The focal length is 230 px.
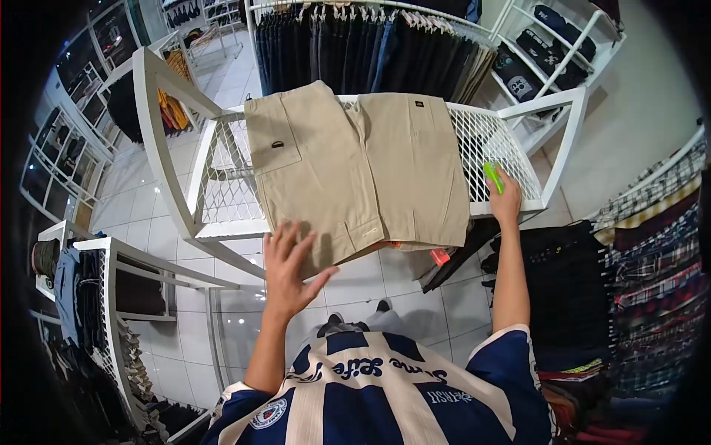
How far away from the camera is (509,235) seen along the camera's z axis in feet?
1.381

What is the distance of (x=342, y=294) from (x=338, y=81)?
133.8cm

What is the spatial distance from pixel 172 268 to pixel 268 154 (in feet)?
5.064

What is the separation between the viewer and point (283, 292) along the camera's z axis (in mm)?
348

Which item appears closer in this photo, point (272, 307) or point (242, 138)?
point (272, 307)

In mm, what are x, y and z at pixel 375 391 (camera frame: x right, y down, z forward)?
(10, 229, 244)

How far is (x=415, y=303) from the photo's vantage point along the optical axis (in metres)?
1.442

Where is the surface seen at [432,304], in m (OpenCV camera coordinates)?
(0.437, 0.569, 1.448)

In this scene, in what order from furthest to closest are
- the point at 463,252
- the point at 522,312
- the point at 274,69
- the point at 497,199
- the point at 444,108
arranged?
1. the point at 274,69
2. the point at 463,252
3. the point at 444,108
4. the point at 497,199
5. the point at 522,312

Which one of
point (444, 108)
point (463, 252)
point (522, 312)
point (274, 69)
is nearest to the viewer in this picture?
point (522, 312)

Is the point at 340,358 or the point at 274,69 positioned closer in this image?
the point at 340,358

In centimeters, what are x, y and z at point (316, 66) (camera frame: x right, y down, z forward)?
(-29.3, -87.2, 104.9)

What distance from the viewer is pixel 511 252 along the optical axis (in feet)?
1.326

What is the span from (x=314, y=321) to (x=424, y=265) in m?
0.833

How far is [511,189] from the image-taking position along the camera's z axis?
0.446 meters

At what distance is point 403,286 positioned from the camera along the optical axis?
1486 millimetres

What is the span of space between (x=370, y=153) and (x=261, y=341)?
448 millimetres

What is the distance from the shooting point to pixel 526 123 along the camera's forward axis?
4.425 feet

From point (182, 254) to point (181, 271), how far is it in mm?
176

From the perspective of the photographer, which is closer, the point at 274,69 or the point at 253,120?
the point at 253,120

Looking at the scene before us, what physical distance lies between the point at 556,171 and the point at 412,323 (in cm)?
126.0

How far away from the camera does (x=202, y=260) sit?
1315mm

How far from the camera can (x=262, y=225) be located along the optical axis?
41.8 centimetres
